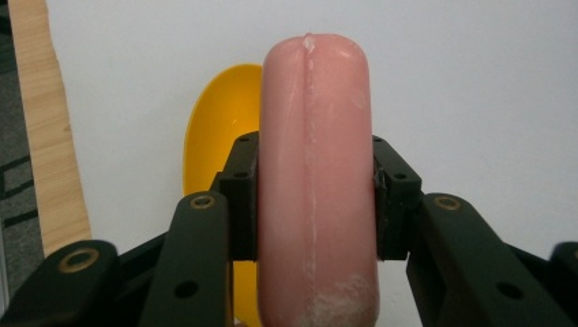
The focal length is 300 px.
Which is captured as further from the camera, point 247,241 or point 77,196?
point 77,196

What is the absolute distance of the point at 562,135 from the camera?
7.90 inches

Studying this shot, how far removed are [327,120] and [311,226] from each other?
0.097ft

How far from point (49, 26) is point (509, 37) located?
1.171 feet

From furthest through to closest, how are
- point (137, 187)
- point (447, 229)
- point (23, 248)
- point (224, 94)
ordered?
point (23, 248)
point (137, 187)
point (224, 94)
point (447, 229)

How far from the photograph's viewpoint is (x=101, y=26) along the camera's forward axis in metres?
0.227

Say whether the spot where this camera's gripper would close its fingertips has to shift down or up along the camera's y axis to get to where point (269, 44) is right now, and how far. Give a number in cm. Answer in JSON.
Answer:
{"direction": "up", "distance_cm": 8.5}

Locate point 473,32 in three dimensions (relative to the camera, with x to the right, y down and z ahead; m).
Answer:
(0.144, -0.103, 0.229)

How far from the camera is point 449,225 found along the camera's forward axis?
0.068 m

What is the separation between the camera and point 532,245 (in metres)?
0.177

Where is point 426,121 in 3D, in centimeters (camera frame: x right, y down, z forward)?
(9.4, -2.9, 20.3)

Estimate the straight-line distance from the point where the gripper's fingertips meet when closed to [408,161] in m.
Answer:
0.113

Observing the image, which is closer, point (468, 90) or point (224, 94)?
point (224, 94)

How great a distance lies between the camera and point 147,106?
0.207 meters

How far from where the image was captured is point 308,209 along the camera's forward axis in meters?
0.079

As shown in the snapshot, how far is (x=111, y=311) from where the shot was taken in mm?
57

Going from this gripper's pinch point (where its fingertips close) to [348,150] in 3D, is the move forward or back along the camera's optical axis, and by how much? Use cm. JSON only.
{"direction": "back", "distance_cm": 2.5}

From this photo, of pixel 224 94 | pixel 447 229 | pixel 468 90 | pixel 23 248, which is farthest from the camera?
pixel 23 248

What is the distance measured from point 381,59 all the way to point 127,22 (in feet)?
0.647

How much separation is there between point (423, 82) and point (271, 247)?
186 millimetres

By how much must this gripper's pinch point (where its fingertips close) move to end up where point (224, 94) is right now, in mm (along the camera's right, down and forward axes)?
(-39, -32, 48)

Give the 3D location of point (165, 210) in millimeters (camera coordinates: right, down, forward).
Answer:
(-77, 29, 183)

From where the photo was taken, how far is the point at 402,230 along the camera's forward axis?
3.24 inches

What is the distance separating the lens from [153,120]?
0.666 ft

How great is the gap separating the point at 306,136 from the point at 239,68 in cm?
8.8

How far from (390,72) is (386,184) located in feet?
0.522

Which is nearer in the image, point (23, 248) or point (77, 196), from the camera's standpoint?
point (77, 196)
